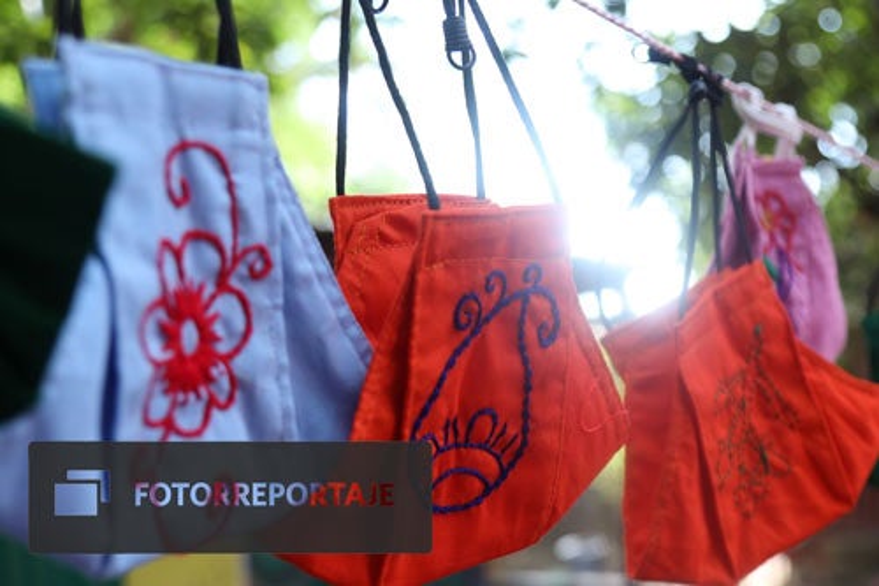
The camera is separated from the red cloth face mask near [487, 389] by 0.520 meters.
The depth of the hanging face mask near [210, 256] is 0.452 meters.
